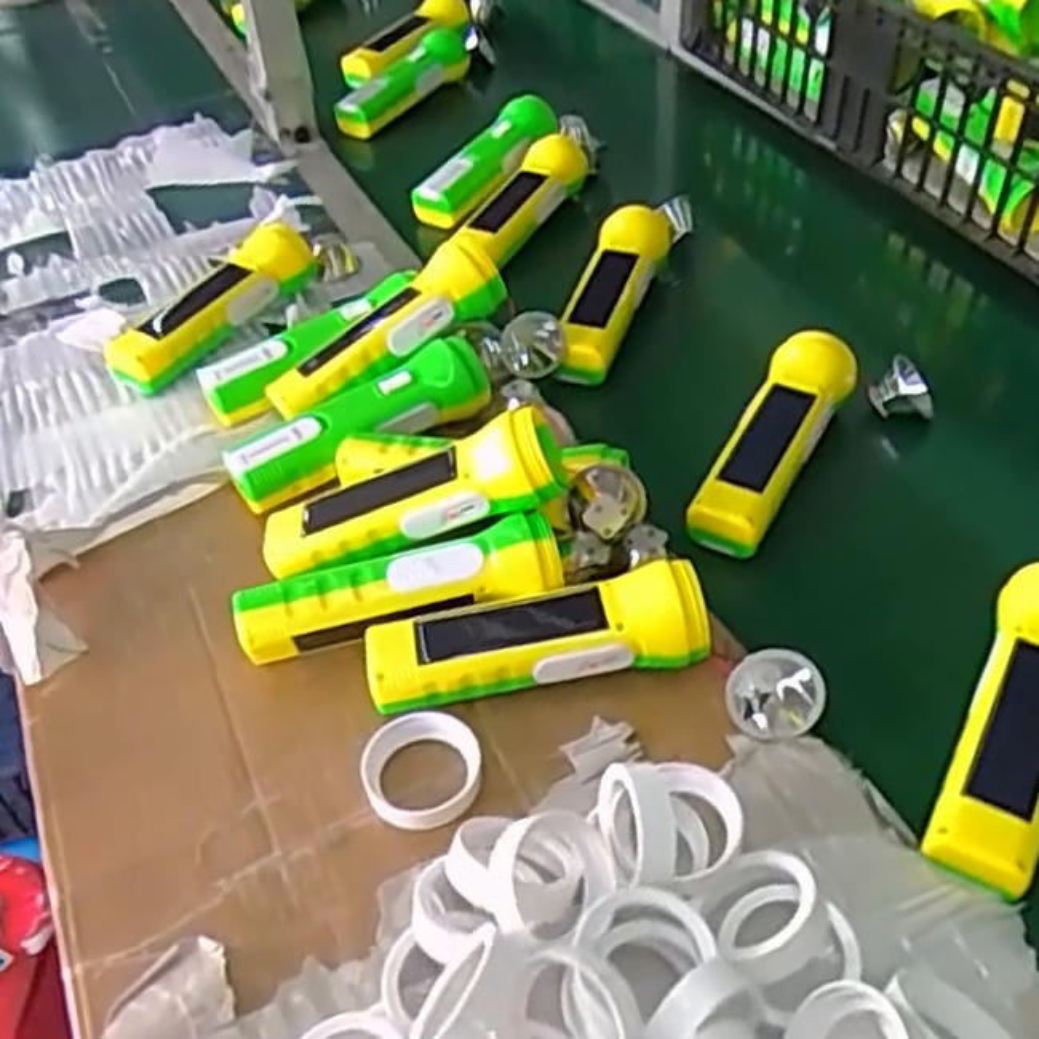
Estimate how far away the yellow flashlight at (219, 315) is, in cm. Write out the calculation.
Edge pixels: (118, 379), (304, 234)
True span ≈ 16.4 cm
Span in the image = √((304 − 118)² + (379 − 234)²) = 236 px
Focal length ≈ 1060 px
Distance = focal length × true span ÷ span in the image = 1060 × 16.4 ÷ 236 = 73.7 cm
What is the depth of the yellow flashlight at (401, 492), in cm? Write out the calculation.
Edge pixels: (264, 524), (565, 470)
True span ≈ 16.2 cm
Span in the image = √((565 − 264)² + (524 − 470)²) = 306 px
Distance = focal length × true span ÷ span in the image = 1060 × 16.2 ÷ 306 = 56.1 cm
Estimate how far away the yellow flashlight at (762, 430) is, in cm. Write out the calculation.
Edge pixels: (834, 335), (707, 549)
True span ≈ 14.5 cm
Span in the image = √((834 − 707)² + (549 − 335)²) = 249 px
Distance = focal length × true span ÷ span in the image = 1060 × 14.5 ÷ 249 = 61.7 cm
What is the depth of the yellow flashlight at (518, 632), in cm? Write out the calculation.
Edge pixels: (364, 663), (708, 608)
True span ≈ 17.2 cm
Span in the image = √((708 − 364)² + (663 − 608)²) = 348 px
Distance = focal length × true span ÷ span in the image = 1060 × 17.2 ÷ 348 = 52.4 cm
